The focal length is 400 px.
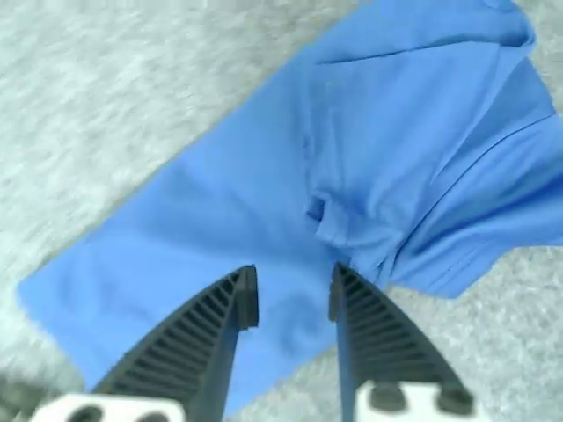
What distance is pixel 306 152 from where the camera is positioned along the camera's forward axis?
244 millimetres

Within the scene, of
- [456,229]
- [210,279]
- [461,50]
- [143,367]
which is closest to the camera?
[143,367]

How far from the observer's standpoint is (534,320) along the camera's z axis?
0.243 m

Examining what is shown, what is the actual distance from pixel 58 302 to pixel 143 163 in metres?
0.106

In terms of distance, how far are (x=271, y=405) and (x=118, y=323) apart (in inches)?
4.42

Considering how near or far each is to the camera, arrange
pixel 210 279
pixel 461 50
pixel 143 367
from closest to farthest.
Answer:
pixel 143 367 < pixel 461 50 < pixel 210 279

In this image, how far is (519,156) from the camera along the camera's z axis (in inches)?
8.93

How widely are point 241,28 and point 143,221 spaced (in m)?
0.132

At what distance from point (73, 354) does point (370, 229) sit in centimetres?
21.1

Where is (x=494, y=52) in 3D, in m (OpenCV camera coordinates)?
(0.108, -0.080, 0.200)

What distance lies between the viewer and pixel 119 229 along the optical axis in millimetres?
246

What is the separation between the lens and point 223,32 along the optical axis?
24.1 centimetres

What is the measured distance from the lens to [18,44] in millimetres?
251

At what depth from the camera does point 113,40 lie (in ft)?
0.808

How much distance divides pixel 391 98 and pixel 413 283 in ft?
0.355

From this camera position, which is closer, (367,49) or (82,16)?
(367,49)

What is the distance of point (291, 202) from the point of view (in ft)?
0.810

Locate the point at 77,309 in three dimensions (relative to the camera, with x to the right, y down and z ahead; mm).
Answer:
(-130, 63, 257)

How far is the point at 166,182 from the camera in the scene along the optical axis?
250mm

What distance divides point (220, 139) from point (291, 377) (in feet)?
0.521

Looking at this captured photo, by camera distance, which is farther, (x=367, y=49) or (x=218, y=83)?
(x=218, y=83)

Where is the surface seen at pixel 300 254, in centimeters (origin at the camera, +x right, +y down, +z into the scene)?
(1.3, 2.7, 24.4)

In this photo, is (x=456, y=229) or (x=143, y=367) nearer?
(x=143, y=367)
